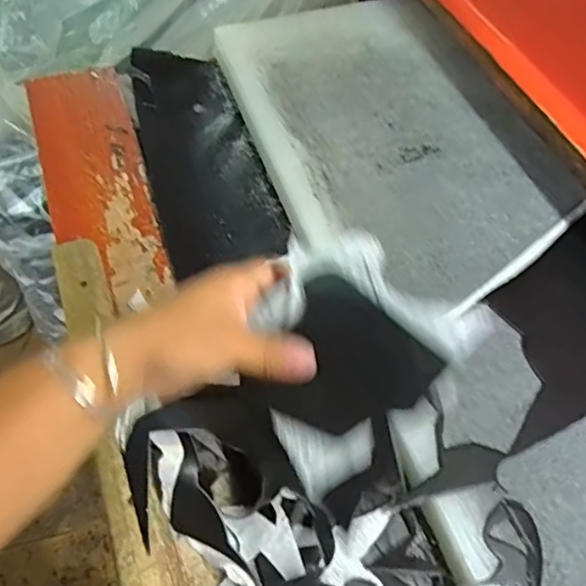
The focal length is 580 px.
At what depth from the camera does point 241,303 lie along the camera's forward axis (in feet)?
1.193

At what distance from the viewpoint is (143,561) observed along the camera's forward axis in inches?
14.54

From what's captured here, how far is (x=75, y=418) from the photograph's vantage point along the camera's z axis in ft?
1.086

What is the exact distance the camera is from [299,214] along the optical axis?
59.8 centimetres

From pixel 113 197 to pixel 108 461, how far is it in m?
0.306

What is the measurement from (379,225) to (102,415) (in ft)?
1.117

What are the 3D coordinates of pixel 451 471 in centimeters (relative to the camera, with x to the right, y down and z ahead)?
(11.9, 13.7, 45.0)

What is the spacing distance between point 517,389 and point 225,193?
1.154ft

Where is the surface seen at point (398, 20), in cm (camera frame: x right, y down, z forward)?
(13.0, -34.7, 77.7)

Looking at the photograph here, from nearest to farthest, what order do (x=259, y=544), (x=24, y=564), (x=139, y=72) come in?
1. (x=259, y=544)
2. (x=139, y=72)
3. (x=24, y=564)

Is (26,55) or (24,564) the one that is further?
(24,564)

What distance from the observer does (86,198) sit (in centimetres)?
59.3

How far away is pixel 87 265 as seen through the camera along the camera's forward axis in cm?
50.1

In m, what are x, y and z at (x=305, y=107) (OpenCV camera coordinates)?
(0.012, -0.212, 0.678)

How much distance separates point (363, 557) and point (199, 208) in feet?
1.227

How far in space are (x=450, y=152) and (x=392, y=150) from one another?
6.5cm

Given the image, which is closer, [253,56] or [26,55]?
[253,56]

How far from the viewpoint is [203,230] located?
598 millimetres

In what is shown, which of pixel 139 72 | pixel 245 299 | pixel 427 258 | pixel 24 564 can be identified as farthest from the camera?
pixel 24 564

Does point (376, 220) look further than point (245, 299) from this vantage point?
Yes

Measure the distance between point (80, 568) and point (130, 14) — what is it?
1077mm

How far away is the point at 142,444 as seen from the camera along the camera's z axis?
1.340 feet

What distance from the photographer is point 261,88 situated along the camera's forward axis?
0.685 m
